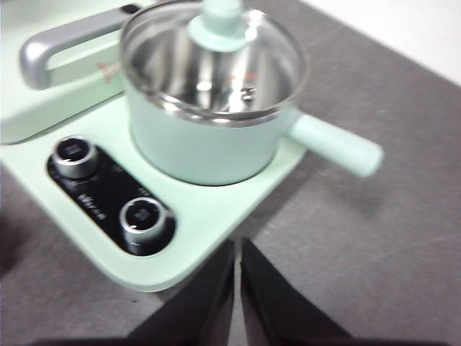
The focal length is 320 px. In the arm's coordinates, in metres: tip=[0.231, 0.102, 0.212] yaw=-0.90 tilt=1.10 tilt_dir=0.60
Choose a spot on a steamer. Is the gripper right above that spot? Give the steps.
Steamer: at (209, 144)
Spot straight below the gripper: below the image
Error right in the image ≈ -0.011 m
Error up in the image ≈ 0.123 m
Image right, in the arm's axes = (cos(yaw), sin(yaw)) = (cos(-0.90), sin(-0.90)) = (0.622, -0.783)
Image up, in the arm's axes = (-sin(yaw), cos(yaw)) = (0.783, 0.622)
Move = error right × image right + error up × image up = -0.011 × (0.622, -0.783) + 0.123 × (0.783, 0.622) = (0.089, 0.085) m
Target = tip + move = (0.231, 0.102) + (0.089, 0.085) = (0.320, 0.187) m
Distance to move = √(0.089² + 0.085²) = 0.123 m
Lined up (within 0.02 m)? 0.123 ≥ 0.02, so no
